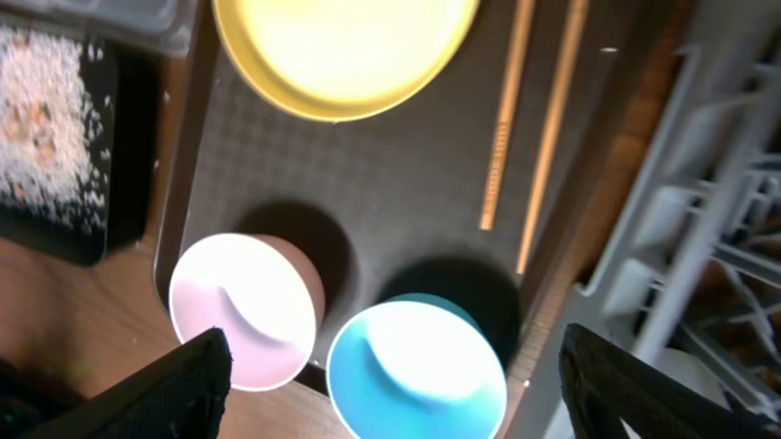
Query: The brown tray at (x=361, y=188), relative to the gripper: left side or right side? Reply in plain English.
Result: Relative to the end effector, the brown tray at (x=361, y=188) falls on the left.
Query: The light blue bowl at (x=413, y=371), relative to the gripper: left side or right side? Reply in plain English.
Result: Relative to the end effector, the light blue bowl at (x=413, y=371) falls on the right.
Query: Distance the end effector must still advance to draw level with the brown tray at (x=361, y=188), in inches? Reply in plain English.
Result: Measured along the approach axis, the fingertips are short of the brown tray at (x=361, y=188) by 8.1 in.
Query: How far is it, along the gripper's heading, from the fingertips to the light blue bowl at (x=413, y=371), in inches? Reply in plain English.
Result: The remaining forward travel before the fingers are even with the light blue bowl at (x=413, y=371) is 6.2 in.
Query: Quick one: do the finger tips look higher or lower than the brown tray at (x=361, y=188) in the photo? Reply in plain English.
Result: In the photo, the finger tips appear lower than the brown tray at (x=361, y=188).
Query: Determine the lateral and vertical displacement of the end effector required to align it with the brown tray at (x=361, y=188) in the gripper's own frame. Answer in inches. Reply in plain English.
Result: The alignment correction needed for the brown tray at (x=361, y=188) in the tool frame is 0.8 in to the left and 1.2 in down.
